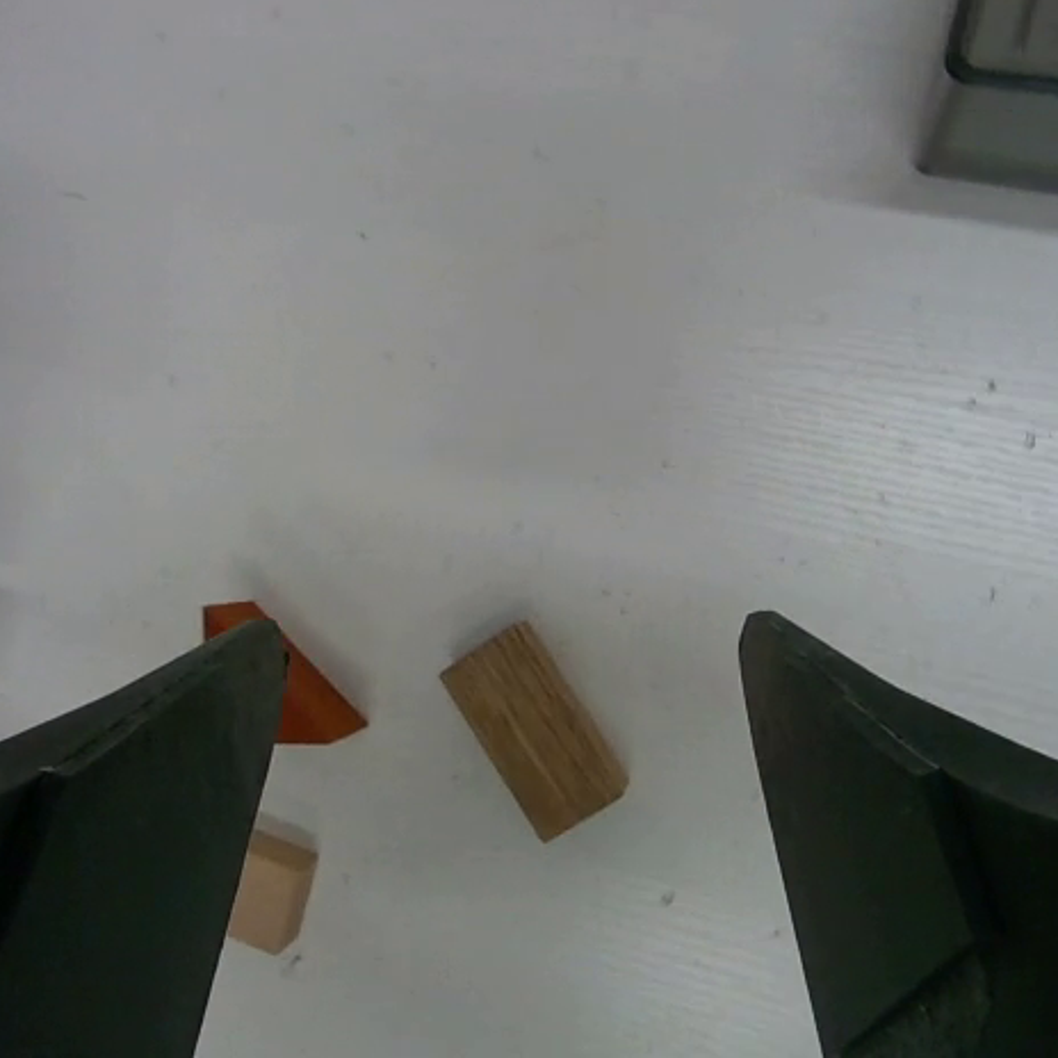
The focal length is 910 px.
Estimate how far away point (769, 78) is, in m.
0.27
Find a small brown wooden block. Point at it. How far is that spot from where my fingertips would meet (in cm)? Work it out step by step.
Where the fingertips would meet: at (511, 634), depth ≈ 14.9 cm
Small brown wooden block: at (541, 737), depth ≈ 26.5 cm
Ahead = object depth − fingertip depth = 26.5 − 14.9 = 11.6 cm
Right of the fingertips ≈ 0.5 cm
Down from the fingertips ≈ 4.5 cm
Distance = √(ahead² + right² + down²) = √(11.6² + 0.5² + 4.5²) = 12.5 cm
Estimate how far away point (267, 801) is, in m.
0.30
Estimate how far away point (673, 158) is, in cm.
27.5
